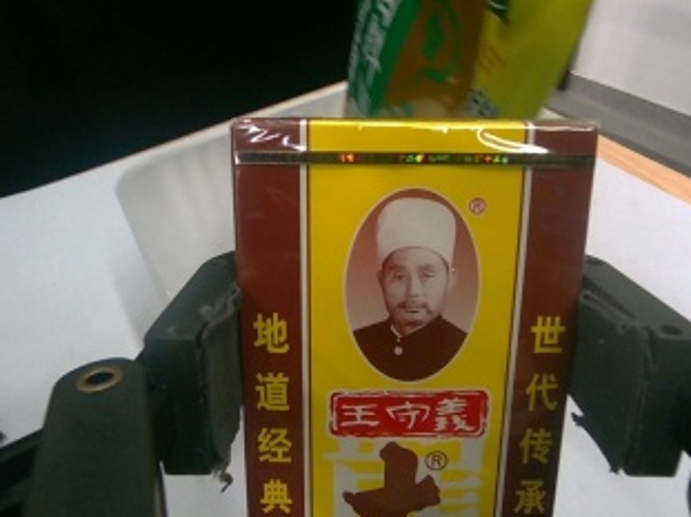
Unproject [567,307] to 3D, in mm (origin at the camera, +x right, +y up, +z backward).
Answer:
(38, -8, -82)

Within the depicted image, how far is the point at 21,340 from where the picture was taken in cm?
30.7

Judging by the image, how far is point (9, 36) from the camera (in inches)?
37.81

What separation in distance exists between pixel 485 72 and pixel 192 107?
45.80 inches

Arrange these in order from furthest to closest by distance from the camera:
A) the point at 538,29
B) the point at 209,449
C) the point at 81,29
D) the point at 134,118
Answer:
the point at 134,118 > the point at 81,29 > the point at 538,29 > the point at 209,449

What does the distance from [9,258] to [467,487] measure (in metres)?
0.388

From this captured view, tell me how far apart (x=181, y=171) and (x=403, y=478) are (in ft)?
0.785

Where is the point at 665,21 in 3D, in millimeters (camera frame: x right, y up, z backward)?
(947, 704, -1389)

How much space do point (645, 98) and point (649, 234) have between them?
5.036 feet

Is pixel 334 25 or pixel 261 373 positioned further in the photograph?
pixel 334 25

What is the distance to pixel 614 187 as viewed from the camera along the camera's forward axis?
0.369 metres

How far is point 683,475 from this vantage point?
0.717 feet

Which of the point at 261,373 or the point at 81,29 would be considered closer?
the point at 261,373

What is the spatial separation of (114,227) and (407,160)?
35.8 cm

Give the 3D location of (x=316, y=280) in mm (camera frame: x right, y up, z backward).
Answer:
(-5, -4, -82)

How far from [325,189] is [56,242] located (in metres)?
0.364

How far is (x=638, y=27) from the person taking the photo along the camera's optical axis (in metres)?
1.459

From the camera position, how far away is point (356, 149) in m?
0.078

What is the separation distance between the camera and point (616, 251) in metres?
0.321

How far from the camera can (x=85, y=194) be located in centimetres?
41.4

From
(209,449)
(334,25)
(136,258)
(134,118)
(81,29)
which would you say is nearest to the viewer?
(209,449)

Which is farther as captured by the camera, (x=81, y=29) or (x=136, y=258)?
(x=81, y=29)

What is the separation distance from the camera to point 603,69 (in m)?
1.627
